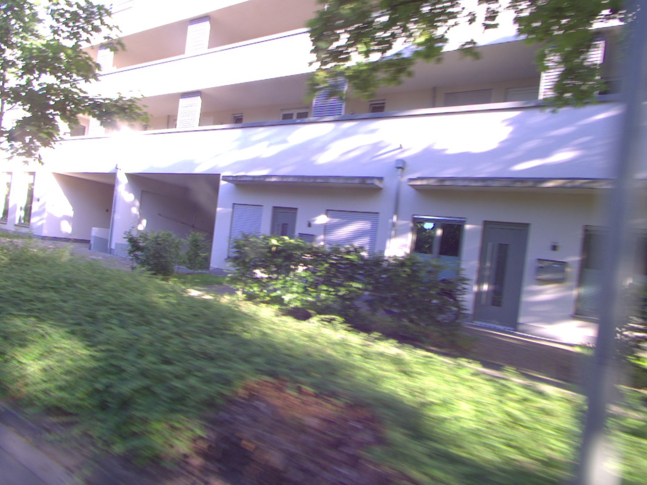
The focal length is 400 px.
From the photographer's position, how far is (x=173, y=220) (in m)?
20.1

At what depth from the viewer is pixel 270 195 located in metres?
13.4

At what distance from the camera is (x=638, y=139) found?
1769 millimetres

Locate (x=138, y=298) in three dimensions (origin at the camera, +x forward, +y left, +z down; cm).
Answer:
(447, 213, 61)

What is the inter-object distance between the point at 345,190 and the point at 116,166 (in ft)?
37.4

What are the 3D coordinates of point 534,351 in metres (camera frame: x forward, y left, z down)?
(7.45, -3.83, 1.91)

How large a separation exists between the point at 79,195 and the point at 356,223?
1811cm

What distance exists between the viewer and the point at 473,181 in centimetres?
965

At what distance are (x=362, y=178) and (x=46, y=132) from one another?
7774 mm

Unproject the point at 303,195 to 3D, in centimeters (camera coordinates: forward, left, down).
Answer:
(1275, 66, -146)

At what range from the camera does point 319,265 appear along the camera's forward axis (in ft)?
26.0

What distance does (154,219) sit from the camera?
19181 mm

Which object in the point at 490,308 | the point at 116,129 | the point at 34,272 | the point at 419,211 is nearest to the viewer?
the point at 34,272

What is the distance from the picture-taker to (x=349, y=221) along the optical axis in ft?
39.2

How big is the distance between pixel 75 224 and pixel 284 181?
16.2m

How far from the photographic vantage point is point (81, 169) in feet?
62.6

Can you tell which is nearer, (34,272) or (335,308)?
(34,272)

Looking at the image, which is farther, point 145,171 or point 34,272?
point 145,171

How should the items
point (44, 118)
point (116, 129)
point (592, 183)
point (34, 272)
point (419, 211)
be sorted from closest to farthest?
point (34, 272)
point (44, 118)
point (116, 129)
point (592, 183)
point (419, 211)

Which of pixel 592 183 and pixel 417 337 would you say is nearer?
pixel 417 337

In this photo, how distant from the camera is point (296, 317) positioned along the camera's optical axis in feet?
26.6

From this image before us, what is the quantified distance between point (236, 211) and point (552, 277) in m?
9.71

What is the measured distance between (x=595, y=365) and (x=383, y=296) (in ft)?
11.8
